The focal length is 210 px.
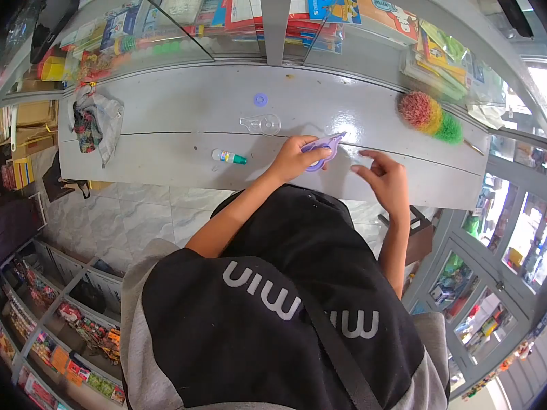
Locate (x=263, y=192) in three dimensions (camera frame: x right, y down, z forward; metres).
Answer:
(-0.015, -0.020, 0.338)

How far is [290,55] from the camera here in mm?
365

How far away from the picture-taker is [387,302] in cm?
19.0

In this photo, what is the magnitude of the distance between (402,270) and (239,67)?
0.52m

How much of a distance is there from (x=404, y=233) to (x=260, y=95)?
38.7 cm

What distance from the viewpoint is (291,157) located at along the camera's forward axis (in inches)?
12.79

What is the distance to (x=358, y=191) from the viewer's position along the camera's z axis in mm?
487

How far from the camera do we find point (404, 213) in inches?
10.97

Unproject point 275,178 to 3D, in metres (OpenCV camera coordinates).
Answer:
(0.004, -0.043, 0.334)

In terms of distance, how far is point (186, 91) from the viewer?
1.311 feet

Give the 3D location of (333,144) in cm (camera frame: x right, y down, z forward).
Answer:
(9.8, -10.0, 32.7)

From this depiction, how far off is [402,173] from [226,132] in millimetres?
360

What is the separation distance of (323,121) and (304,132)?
0.05 meters

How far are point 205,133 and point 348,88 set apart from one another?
0.34m

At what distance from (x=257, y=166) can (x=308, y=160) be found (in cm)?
18.3

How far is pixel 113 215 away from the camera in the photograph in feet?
4.75

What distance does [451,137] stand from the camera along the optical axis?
39.1 centimetres

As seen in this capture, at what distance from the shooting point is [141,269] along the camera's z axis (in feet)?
0.78
